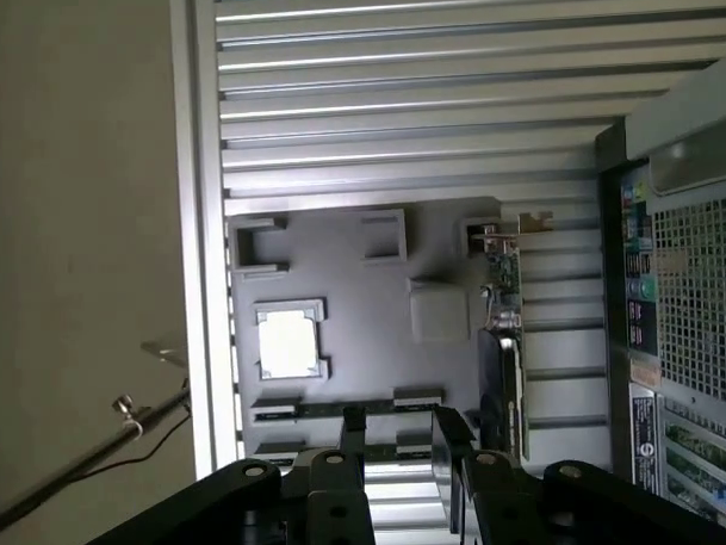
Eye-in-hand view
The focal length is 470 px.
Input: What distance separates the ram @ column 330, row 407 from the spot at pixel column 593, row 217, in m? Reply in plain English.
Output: Measured point to point, the ram @ column 330, row 407 and the spot at pixel column 593, row 217 are 0.26 meters apart.
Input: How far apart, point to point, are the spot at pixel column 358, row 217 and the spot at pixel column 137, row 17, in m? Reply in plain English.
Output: Between the spot at pixel column 358, row 217 and the spot at pixel column 137, row 17, the distance is 1.27 meters.
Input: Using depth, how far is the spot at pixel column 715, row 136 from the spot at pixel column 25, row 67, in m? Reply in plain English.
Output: The direct distance between the spot at pixel column 715, row 136 and the spot at pixel column 25, row 67 works out to 1.60 meters.
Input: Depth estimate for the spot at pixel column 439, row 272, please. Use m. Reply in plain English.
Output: From where the picture was taken, the spot at pixel column 439, row 272 is about 0.37 meters away.
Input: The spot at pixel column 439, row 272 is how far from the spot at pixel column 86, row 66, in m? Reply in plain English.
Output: The straight-line distance between the spot at pixel column 86, row 66 and the spot at pixel column 439, row 272 is 1.34 meters.
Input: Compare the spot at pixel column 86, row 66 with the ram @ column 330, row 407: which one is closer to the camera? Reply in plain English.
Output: Between the spot at pixel column 86, row 66 and the ram @ column 330, row 407, the one closer to the camera is the ram @ column 330, row 407.
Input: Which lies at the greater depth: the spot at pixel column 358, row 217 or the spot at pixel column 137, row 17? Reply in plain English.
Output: Measured from the camera, the farther of the spot at pixel column 358, row 217 and the spot at pixel column 137, row 17 is the spot at pixel column 137, row 17.
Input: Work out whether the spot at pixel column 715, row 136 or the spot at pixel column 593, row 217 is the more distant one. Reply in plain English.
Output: Comparing how far the spot at pixel column 715, row 136 and the spot at pixel column 593, row 217 are from the camera, the farther is the spot at pixel column 593, row 217.
